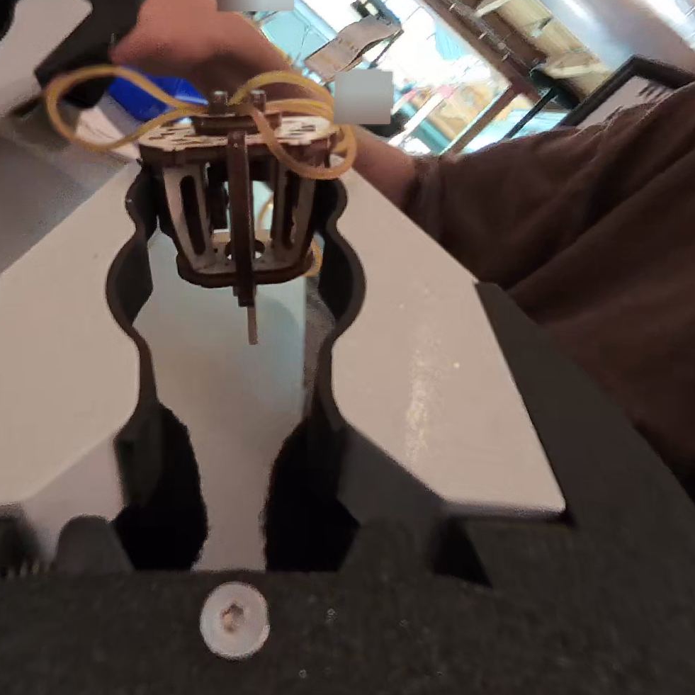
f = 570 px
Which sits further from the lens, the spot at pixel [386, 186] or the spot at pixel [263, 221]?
spot at pixel [386, 186]
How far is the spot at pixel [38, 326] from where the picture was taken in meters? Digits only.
0.079
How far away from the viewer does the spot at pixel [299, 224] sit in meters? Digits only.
0.125
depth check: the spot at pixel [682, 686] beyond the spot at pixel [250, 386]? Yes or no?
no
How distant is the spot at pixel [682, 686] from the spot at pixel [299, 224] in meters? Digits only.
0.092
